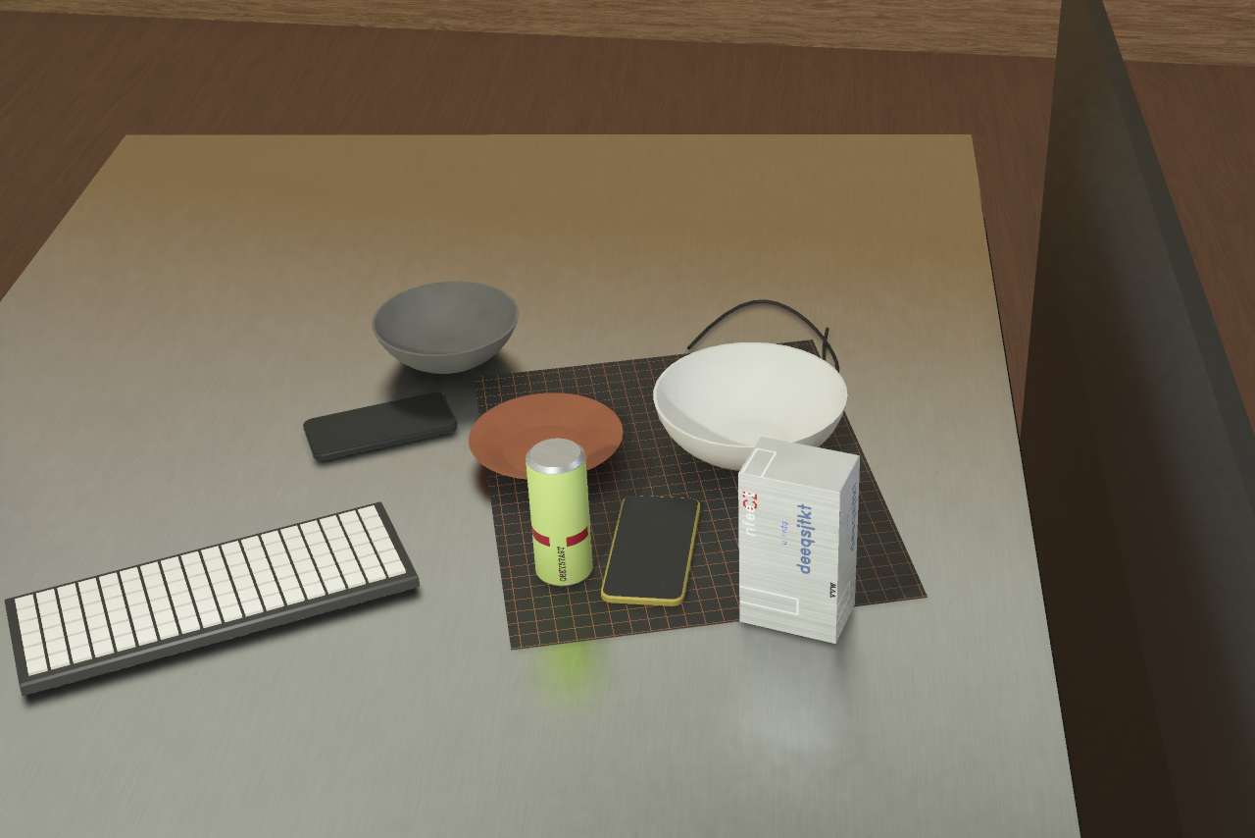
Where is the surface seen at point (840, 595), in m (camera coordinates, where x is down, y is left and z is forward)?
(0.152, -0.184, 1.557)

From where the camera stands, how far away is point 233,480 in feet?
5.980

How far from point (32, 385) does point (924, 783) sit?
110.1 centimetres

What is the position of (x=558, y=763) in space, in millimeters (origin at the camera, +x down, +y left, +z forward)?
(280, 56, 1468)

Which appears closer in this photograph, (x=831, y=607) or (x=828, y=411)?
(x=831, y=607)

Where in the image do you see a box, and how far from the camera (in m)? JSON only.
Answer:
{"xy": [798, 538], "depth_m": 1.527}

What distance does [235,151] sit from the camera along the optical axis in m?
2.477

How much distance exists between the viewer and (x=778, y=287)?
210.2cm

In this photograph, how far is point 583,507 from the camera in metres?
1.618

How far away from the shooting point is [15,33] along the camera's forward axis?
16.067 feet

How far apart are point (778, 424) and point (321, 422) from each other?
1.562ft

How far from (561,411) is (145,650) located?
50.5 cm

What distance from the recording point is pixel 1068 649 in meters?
2.179

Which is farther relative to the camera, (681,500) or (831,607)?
(681,500)

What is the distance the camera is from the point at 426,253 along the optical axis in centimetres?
220.7

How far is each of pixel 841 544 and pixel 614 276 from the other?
2.306ft

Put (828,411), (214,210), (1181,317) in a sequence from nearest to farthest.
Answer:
(1181,317) → (828,411) → (214,210)

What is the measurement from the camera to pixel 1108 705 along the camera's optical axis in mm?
1887
